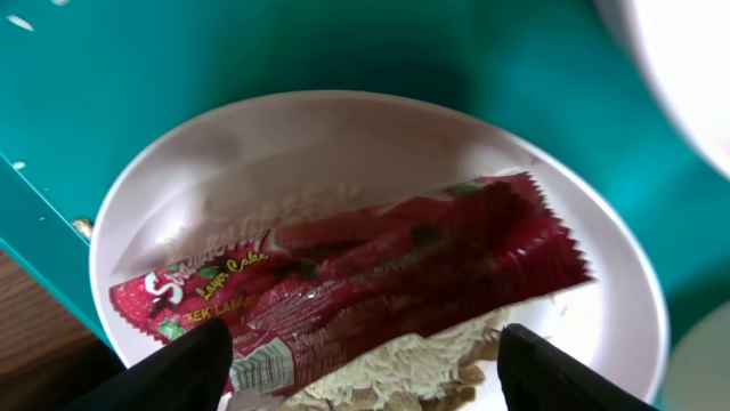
Q: What's the depth to the round plate at pixel column 280, row 143?
A: 10.5 cm
Q: Relative to my gripper, is the round plate at pixel column 280, row 143 on the left or the right?
A: left
